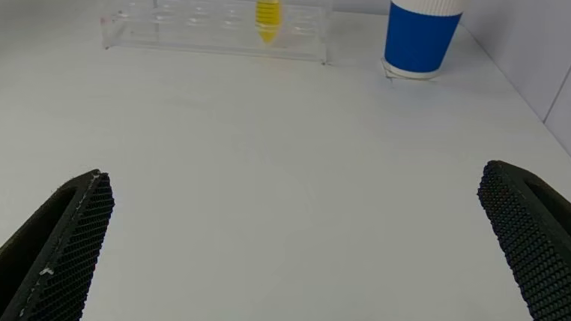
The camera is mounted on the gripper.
[INFO] more remote of pixel (x=244, y=269) and pixel (x=548, y=41): Pixel (x=548, y=41).
[INFO] proximity winner pixel (x=518, y=7) vs pixel (x=471, y=140): Pixel (x=471, y=140).
[INFO] viewer distance to pixel (x=282, y=302): 26 centimetres.
[INFO] pixel (x=313, y=155) distance from lens: 38 centimetres.
